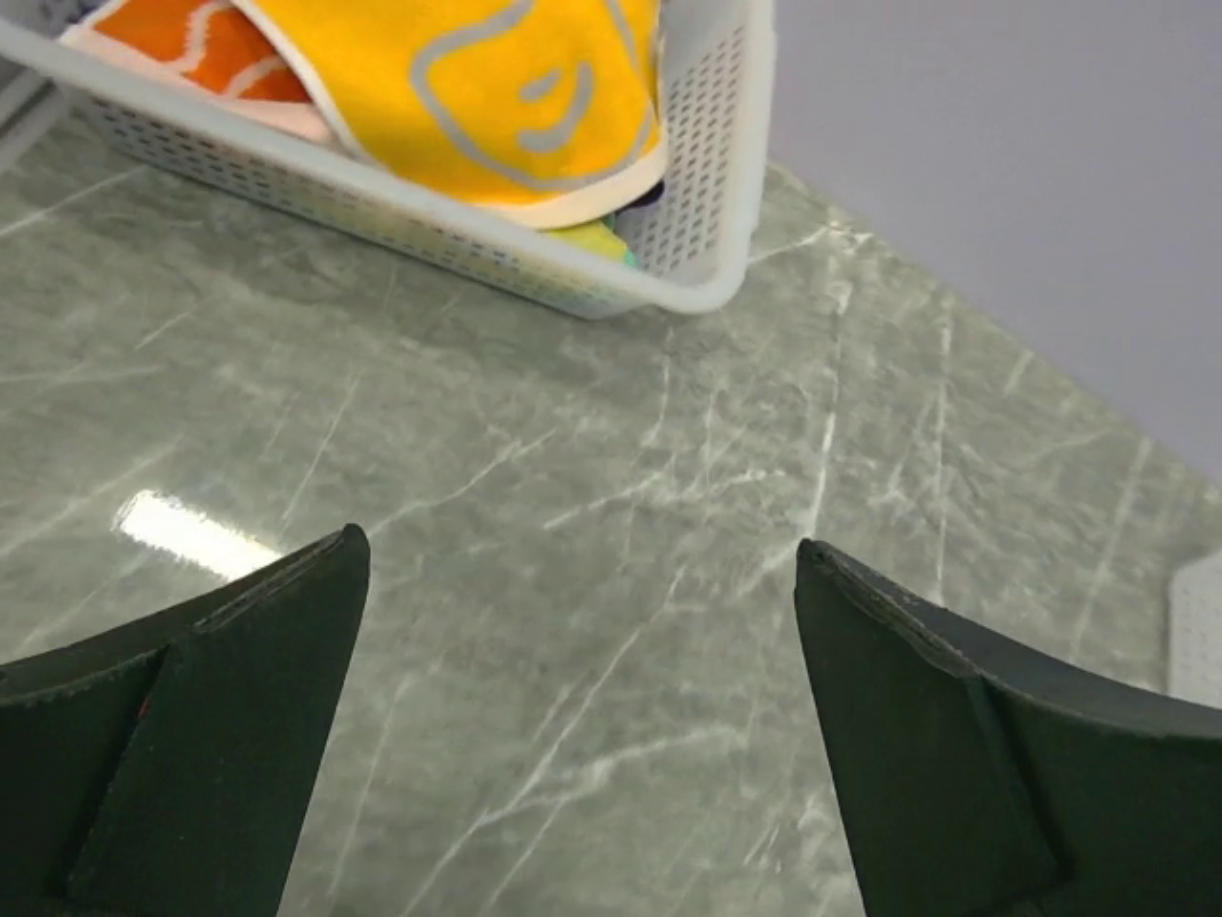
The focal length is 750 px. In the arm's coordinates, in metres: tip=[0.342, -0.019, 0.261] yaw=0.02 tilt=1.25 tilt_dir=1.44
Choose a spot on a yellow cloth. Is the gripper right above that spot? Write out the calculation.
Yellow cloth: at (516, 106)
Spot straight below the gripper: (381, 650)
Error right in the image ≈ 0.016 m
Error up in the image ≈ 0.237 m
Image right, in the arm's axes = (cos(yaw), sin(yaw)) = (cos(0.02), sin(0.02)) = (1.000, 0.020)
Image up, in the arm's axes = (-sin(yaw), cos(yaw)) = (-0.020, 1.000)
Move = error right × image right + error up × image up = 0.016 × (1.000, 0.020) + 0.237 × (-0.020, 1.000) = (0.011, 0.237) m
Target = tip + move = (0.342, -0.019) + (0.011, 0.237) = (0.353, 0.218) m
Length of the move = √(0.011² + 0.237²) = 0.237 m
Lined up (within 0.02 m)? 0.237 ≥ 0.02, so no
